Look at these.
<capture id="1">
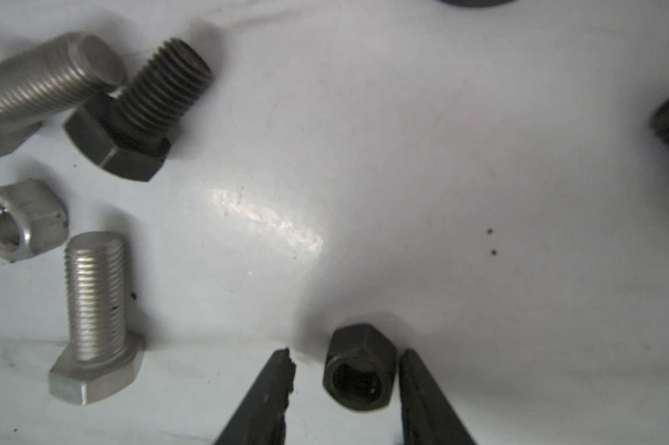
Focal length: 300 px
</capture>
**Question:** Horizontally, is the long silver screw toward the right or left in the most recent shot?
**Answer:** left

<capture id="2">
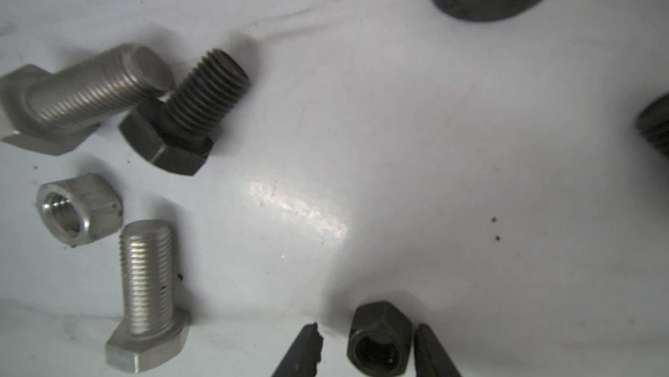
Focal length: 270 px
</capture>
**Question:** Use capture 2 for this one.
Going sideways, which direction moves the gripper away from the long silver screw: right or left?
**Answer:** right

